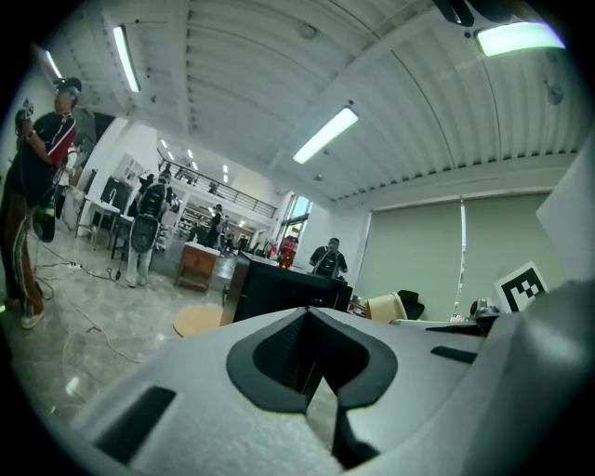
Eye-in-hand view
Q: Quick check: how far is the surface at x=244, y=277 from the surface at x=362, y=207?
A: 292.5 centimeters
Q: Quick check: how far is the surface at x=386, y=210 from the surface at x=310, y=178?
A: 170.9 centimeters
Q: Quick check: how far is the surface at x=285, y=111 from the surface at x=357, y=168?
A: 146.5 centimeters
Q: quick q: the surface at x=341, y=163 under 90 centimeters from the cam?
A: no
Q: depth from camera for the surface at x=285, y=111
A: 148.4 centimeters
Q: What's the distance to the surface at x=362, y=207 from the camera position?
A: 280.6 centimeters
